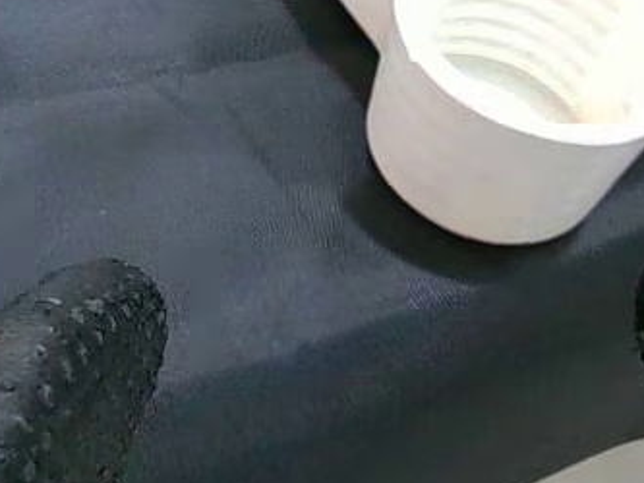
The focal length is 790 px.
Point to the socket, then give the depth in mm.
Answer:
(530,74), 194 mm

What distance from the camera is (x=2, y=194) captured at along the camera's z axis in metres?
0.167

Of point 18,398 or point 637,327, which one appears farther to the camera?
point 637,327

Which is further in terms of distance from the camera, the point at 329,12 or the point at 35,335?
the point at 329,12

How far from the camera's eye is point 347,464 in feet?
0.575

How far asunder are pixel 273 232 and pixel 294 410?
4.0 cm

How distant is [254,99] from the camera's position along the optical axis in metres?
0.199

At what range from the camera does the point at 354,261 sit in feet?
0.589

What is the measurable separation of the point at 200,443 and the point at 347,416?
0.032 metres

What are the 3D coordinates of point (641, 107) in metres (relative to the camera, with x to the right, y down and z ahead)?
(0.069, -0.029, 0.165)

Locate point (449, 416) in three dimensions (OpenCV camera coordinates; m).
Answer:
(0.030, 0.041, 0.185)

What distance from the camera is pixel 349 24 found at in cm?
21.8

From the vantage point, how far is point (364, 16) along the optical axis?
20.8cm

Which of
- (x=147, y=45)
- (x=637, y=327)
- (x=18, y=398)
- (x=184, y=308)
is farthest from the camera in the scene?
(x=147, y=45)

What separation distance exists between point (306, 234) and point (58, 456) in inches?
4.42

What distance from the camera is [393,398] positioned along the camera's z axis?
0.570ft

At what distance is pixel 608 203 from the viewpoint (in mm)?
194

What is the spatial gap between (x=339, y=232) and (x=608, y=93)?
0.070 m
